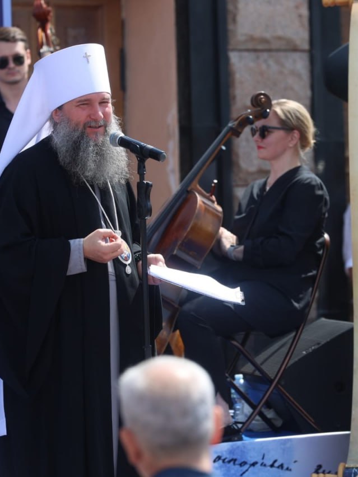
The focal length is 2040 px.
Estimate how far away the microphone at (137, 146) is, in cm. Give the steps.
Edges: (109, 135), (165, 160)
Real span across the view ≈ 23.4 cm
Span in pixels = √((165 − 109)² + (160 − 135)²) = 61 px
Distance = focal length × real span ÷ span in pixels = 2040 × 23.4 ÷ 61 = 782.6 cm
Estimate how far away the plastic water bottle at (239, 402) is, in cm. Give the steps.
Edges: (237, 373), (242, 422)
Real span across the view ≈ 28.5 cm
Span in pixels = √((242 − 237)² + (422 − 373)²) = 49 px
Distance = focal length × real span ÷ span in pixels = 2040 × 28.5 ÷ 49 = 1186.5 cm
